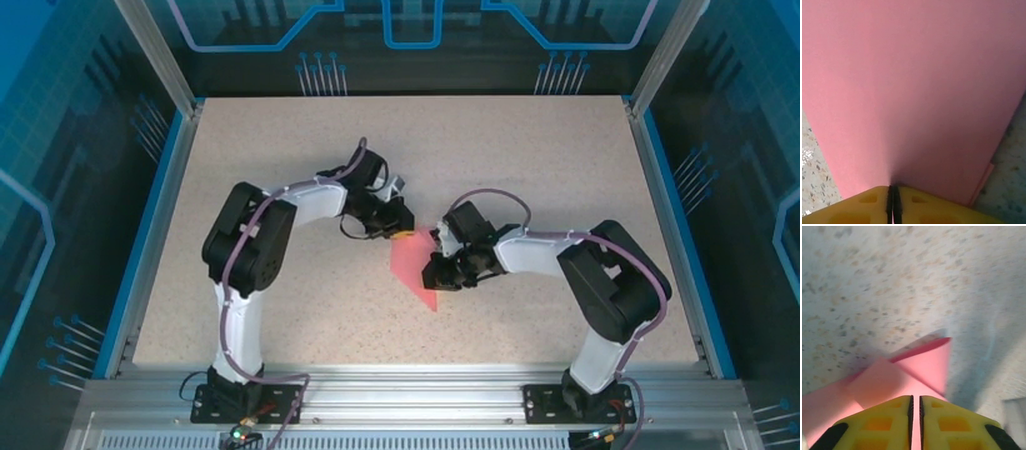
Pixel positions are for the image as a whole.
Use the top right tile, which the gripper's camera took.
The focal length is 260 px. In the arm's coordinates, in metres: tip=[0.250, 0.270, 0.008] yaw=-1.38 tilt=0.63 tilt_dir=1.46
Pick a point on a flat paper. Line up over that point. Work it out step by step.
Flat paper: at (922, 62)
Going straight down, the gripper lands at: (895, 197)
Offset right in the picture ~ 0.010 m
Offset up in the picture ~ 0.051 m
Picture right, in the arm's axes = (cos(yaw), sin(yaw)) = (cos(-1.38), sin(-1.38)) = (0.190, -0.982)
Picture up, in the arm's axes = (-sin(yaw), cos(yaw)) = (0.982, 0.190)
Move = offset right * picture right + offset up * picture up = 0.010 * (0.190, -0.982) + 0.051 * (0.982, 0.190) = (0.052, 0.000) m
Goal = tip + move = (0.250, 0.270) + (0.052, 0.000) = (0.302, 0.270) m
Distance to move = sqrt(0.052**2 + 0.000**2) = 0.052 m
Lined up already (within 0.02 m)? 0.052 >= 0.02, so no
